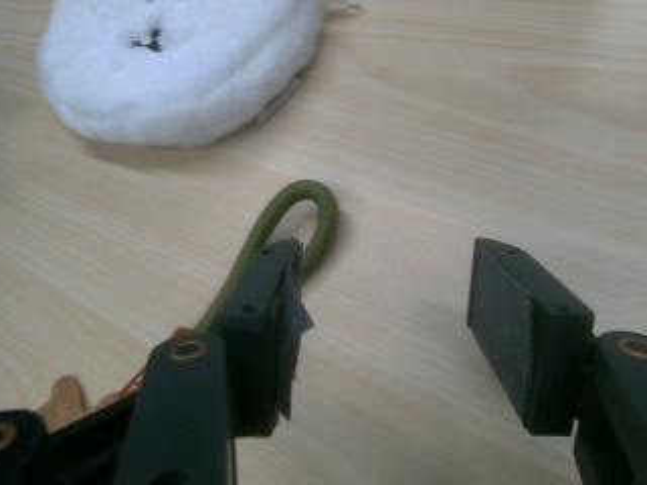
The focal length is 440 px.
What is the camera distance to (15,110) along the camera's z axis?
251 millimetres

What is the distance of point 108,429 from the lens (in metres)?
0.064

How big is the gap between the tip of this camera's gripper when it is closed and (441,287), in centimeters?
3.0

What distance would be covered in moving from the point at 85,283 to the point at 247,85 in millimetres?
105

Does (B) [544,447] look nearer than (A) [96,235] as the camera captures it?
Yes

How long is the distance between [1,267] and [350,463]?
0.182m

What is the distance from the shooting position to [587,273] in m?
0.119

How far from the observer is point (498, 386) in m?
0.117

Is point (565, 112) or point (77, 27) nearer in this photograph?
point (565, 112)

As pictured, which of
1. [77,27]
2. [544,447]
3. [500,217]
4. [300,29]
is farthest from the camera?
[77,27]

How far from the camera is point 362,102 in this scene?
0.559 ft

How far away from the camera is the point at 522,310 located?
0.075m

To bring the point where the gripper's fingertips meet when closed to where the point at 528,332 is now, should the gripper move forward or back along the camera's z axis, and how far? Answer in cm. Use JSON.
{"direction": "back", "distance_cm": 3.9}

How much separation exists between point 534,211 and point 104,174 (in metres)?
0.183

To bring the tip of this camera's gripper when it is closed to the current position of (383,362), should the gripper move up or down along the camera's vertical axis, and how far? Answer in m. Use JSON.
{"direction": "down", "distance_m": 0.027}

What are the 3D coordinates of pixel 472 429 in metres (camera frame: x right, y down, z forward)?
(0.040, 0.050, 0.116)

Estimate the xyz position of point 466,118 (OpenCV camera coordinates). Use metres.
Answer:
(0.050, -0.044, 0.152)

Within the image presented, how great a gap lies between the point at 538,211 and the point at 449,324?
0.145ft

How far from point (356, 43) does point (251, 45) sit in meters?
0.044

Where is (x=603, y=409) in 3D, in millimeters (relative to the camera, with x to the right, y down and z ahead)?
(42, 25, 62)

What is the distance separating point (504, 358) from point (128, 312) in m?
0.142

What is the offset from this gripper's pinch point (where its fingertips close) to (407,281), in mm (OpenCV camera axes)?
(12, 4, 26)

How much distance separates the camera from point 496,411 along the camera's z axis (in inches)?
4.53

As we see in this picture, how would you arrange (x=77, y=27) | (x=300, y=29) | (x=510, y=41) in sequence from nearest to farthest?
(x=510, y=41), (x=300, y=29), (x=77, y=27)

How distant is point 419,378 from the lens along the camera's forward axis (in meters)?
0.125

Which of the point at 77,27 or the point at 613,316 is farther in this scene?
the point at 77,27

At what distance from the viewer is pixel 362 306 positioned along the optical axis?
140mm
